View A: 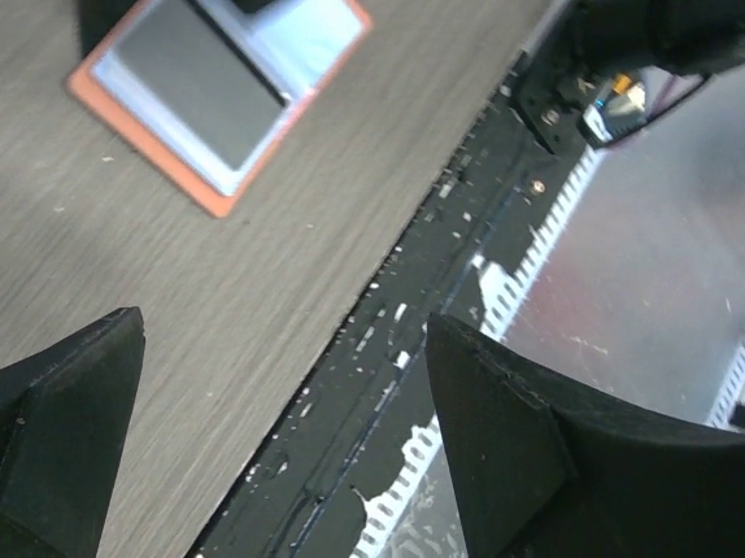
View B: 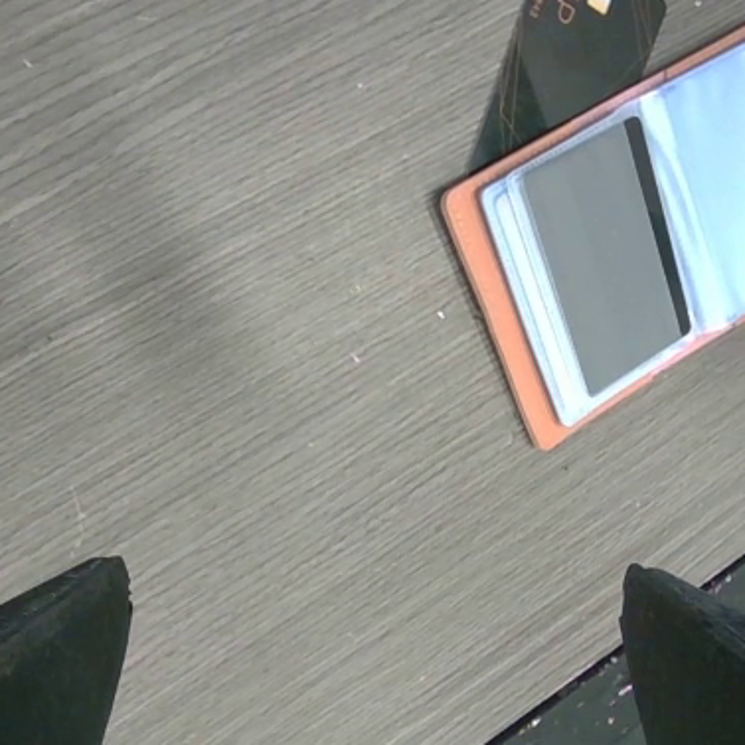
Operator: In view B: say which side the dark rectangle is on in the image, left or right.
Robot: right
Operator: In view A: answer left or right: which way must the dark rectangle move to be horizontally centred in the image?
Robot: right
